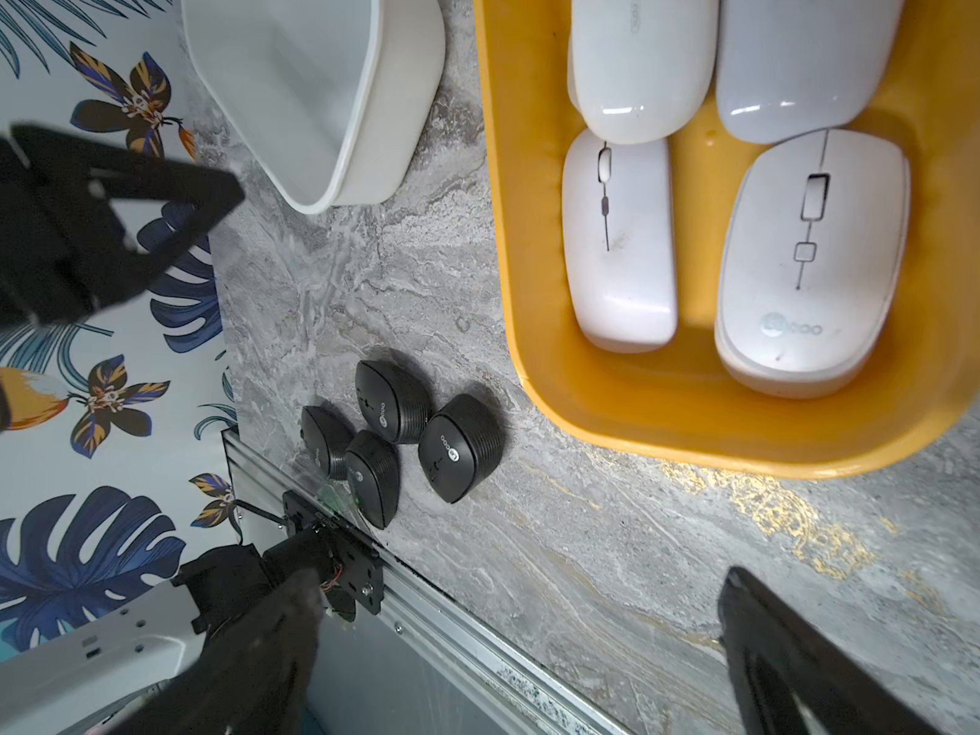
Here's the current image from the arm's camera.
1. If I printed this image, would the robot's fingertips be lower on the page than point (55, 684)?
No.
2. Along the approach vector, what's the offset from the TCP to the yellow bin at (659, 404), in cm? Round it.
Roughly 11cm.
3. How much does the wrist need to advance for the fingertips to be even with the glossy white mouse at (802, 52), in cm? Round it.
Roughly 12cm ahead of the tips.
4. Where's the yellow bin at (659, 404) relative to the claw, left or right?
Right, no doubt.
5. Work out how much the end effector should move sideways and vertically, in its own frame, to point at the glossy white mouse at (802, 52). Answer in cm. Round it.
Move 10cm right and 12cm up.
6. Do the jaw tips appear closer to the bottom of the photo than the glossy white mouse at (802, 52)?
Yes.
